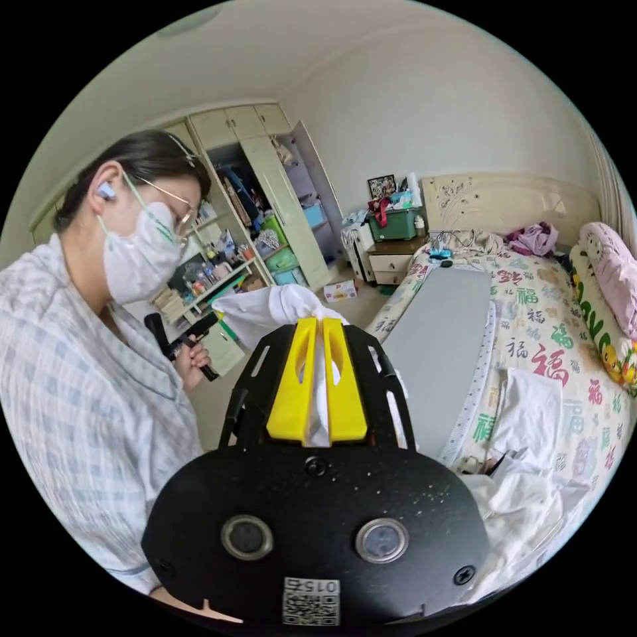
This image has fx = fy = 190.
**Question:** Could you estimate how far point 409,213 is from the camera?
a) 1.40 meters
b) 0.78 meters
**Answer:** a) 1.40 meters

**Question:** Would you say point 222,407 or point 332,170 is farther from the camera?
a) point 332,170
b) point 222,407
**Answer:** a) point 332,170

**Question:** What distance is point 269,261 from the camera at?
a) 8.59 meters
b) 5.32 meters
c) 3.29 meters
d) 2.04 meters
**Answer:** d) 2.04 meters

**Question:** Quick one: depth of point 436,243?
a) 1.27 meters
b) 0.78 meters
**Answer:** a) 1.27 meters

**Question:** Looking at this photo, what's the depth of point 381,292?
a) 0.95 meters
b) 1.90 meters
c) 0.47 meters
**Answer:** b) 1.90 meters

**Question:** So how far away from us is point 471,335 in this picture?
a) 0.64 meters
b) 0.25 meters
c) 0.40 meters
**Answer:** a) 0.64 meters

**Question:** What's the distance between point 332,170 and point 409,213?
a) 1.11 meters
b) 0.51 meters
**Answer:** a) 1.11 meters

